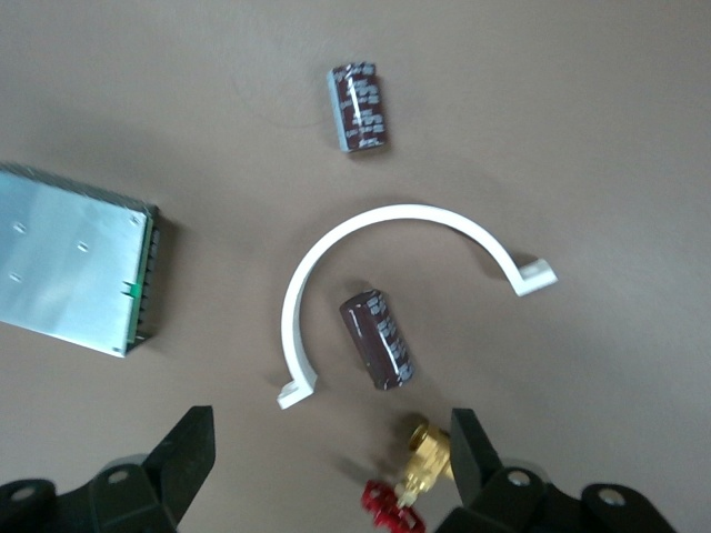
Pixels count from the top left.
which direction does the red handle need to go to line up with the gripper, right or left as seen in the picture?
Left.
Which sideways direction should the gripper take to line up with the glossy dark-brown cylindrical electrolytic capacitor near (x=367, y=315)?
Right.
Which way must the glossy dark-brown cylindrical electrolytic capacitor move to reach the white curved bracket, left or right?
Right.
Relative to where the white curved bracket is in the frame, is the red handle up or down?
Down.
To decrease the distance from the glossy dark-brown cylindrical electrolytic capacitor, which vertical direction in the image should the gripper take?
Up.
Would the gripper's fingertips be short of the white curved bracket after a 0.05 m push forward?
Yes.
